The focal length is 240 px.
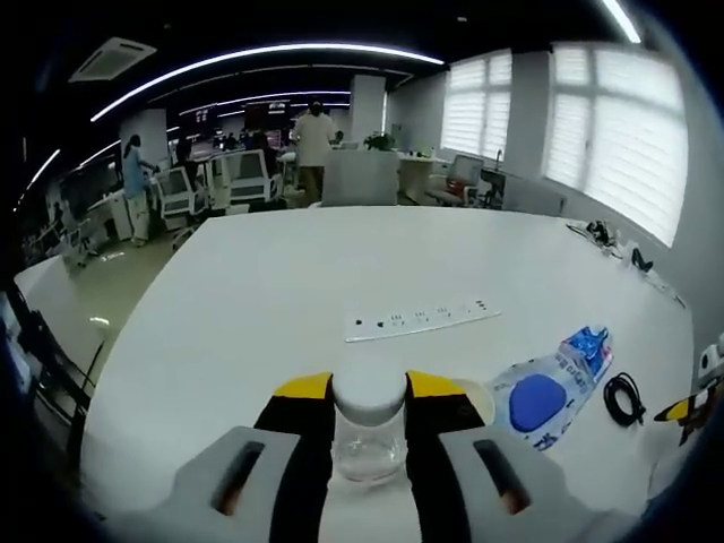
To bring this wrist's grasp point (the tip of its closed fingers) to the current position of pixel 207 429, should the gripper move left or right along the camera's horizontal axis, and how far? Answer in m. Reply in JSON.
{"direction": "left", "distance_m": 0.184}

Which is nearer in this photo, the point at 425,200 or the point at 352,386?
the point at 352,386

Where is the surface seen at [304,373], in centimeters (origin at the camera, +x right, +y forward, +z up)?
(-8.2, 27.3, -13.4)

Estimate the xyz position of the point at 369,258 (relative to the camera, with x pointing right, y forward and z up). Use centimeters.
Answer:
(0.0, 52.8, 2.2)

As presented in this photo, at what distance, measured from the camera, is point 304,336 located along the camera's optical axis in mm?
328

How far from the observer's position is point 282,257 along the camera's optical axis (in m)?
0.52

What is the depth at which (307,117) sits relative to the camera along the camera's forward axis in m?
2.01

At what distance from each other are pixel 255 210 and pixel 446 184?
7.418ft

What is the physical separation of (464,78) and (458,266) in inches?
163.43

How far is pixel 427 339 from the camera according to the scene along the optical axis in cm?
33.3

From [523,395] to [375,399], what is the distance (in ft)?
0.85

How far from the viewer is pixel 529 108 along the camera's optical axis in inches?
72.61

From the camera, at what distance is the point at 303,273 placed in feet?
1.53

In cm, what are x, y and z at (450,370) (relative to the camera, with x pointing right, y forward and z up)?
(10.9, 28.5, -13.7)

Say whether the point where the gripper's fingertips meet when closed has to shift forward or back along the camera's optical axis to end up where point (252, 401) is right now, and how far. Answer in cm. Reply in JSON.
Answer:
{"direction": "forward", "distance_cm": 10.3}

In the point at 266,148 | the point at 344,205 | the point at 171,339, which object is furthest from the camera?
the point at 266,148

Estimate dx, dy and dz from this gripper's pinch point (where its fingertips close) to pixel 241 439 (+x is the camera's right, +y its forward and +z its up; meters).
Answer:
(-0.036, -0.074, -0.001)

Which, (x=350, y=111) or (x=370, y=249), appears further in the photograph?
(x=350, y=111)

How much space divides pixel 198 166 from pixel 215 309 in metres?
2.76

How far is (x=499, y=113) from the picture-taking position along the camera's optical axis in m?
2.37

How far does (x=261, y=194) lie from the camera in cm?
211.6

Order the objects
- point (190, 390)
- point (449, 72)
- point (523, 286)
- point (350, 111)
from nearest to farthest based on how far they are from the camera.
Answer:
point (190, 390)
point (523, 286)
point (449, 72)
point (350, 111)

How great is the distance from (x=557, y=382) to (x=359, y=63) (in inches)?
222.03

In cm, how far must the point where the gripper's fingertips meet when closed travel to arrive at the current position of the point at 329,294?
29.6

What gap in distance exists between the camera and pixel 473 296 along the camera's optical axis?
1.395ft

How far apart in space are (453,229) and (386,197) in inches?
31.83
